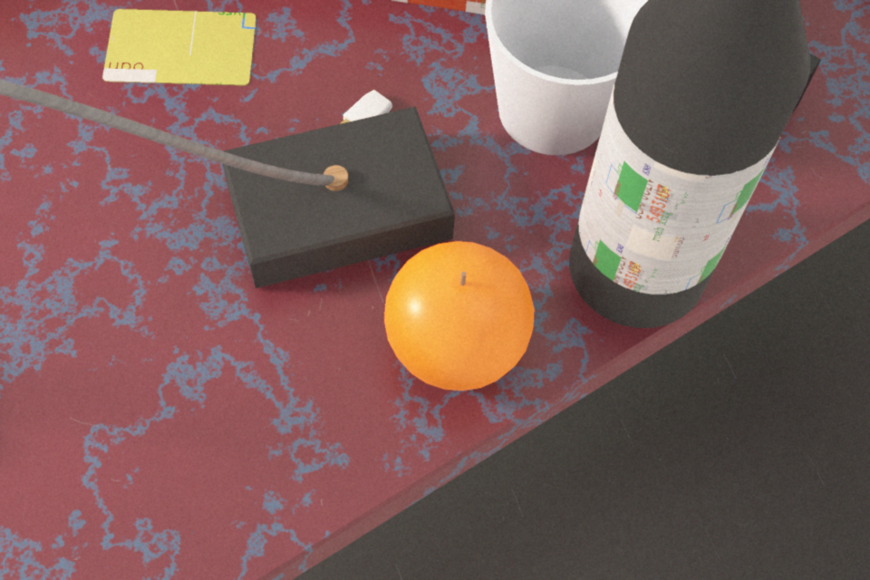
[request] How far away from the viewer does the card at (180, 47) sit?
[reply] 724 mm.
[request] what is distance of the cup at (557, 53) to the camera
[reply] 714 mm.
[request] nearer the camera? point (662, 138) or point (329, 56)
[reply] Point (662, 138).
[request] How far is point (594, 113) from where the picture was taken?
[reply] 654 mm.
